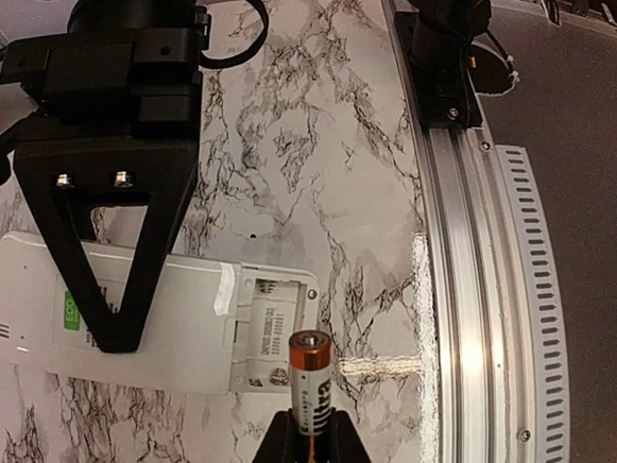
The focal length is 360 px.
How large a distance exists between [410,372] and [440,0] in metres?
0.317

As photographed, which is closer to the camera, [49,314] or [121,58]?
[121,58]

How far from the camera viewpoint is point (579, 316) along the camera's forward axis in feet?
0.858

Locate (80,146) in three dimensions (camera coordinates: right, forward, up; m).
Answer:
(-0.073, 0.096, 0.028)

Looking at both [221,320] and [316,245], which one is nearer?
[221,320]

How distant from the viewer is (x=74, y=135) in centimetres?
9.7

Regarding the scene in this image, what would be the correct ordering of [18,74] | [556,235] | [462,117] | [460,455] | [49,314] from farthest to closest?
[462,117] → [556,235] → [460,455] → [49,314] → [18,74]

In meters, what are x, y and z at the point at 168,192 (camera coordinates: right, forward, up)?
(-0.045, 0.109, 0.013)

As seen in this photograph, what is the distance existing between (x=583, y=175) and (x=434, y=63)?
208 mm

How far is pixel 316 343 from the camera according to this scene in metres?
0.081

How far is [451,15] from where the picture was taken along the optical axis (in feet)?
0.853

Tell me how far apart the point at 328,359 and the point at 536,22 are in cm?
60.3

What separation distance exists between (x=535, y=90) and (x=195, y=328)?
17.77 inches

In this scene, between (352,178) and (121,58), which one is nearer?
(121,58)

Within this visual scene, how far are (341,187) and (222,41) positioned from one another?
0.266 meters

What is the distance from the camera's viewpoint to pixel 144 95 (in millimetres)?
93

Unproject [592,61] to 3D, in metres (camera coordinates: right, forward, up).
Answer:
(0.430, 0.385, 0.262)

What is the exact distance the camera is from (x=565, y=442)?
8.70 inches

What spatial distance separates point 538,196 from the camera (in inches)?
12.14

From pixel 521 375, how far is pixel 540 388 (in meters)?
0.023

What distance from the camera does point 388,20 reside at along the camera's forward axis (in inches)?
16.34

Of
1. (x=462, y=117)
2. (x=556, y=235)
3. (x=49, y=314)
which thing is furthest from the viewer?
(x=462, y=117)

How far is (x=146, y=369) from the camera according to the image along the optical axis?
4.77 inches
